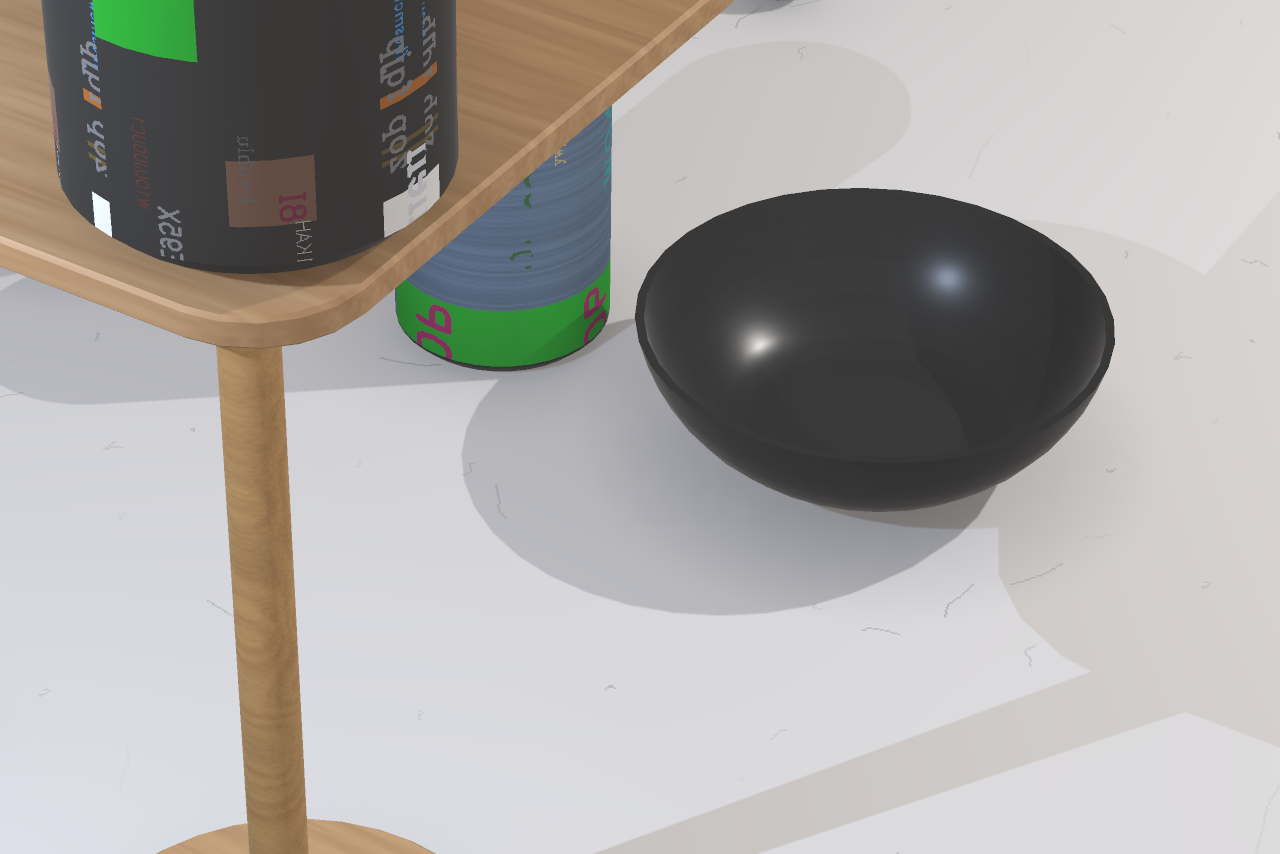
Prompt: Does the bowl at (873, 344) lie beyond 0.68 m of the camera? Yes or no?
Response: yes

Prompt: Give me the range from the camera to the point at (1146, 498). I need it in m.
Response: Approximately 1.22 m.

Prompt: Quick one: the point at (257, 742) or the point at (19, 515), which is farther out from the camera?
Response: The farther one is the point at (19, 515).

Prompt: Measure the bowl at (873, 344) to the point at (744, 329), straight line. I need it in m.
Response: That's roughly 0.05 m.

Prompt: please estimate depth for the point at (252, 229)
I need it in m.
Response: About 0.76 m from the camera.

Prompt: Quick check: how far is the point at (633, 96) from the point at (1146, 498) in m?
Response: approx 0.30 m

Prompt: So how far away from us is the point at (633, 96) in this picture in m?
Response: Around 1.42 m.

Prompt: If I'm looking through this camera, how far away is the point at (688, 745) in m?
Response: 1.12 m or so.

